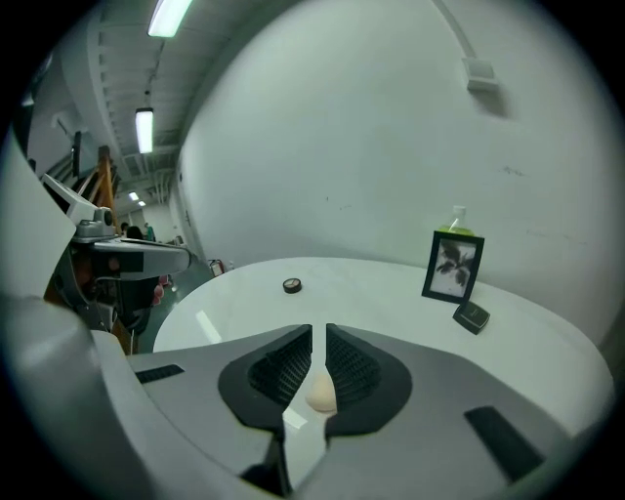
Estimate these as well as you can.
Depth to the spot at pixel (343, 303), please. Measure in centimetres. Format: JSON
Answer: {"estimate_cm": 33.0}
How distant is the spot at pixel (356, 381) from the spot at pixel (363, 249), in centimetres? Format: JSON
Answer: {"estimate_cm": 49.3}
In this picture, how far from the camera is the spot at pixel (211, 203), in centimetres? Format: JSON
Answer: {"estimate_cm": 131.5}
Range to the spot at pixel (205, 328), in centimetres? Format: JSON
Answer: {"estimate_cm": 27.4}
